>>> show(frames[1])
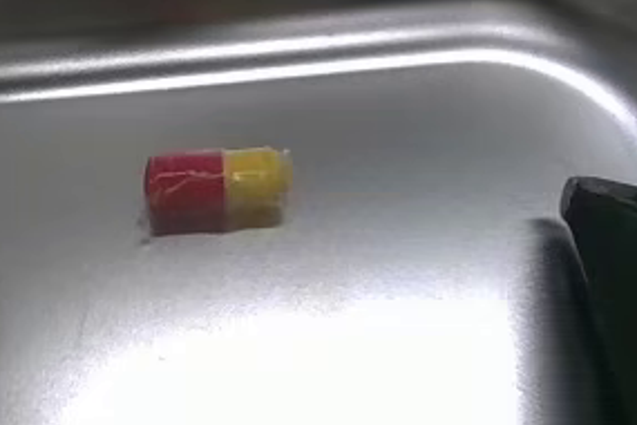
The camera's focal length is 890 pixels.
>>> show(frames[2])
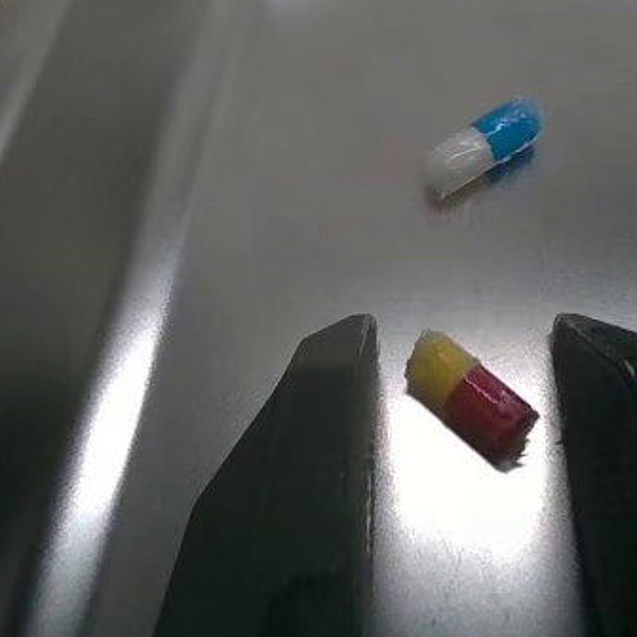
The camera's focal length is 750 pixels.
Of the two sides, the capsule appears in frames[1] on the left.
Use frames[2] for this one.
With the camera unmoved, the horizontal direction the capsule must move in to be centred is left.
